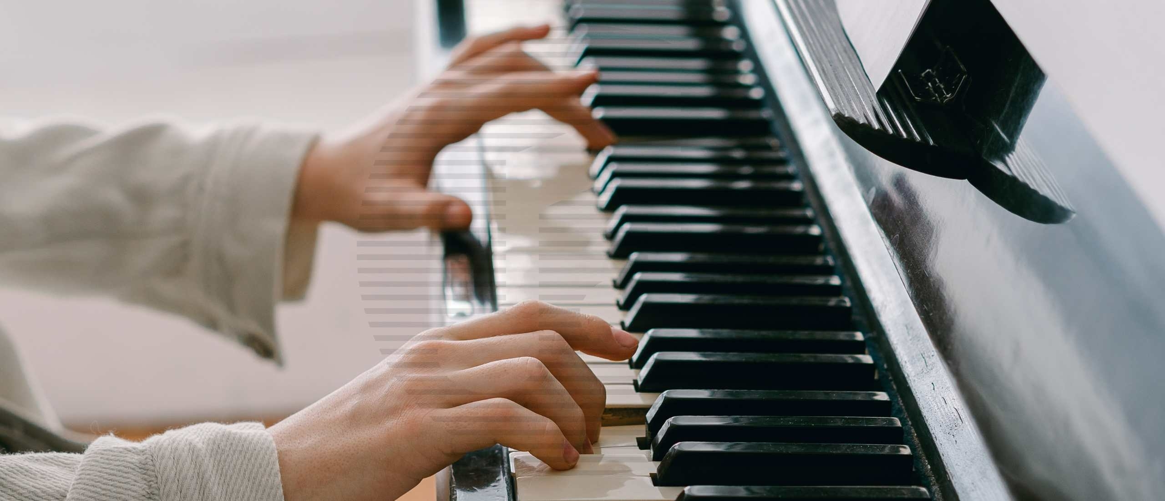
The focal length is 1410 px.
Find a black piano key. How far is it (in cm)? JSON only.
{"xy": [785, 465], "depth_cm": 49.5}
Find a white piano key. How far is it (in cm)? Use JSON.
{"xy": [585, 466], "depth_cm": 51.0}
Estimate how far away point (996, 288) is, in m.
0.496
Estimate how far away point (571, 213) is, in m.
0.654
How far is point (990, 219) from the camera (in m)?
0.506
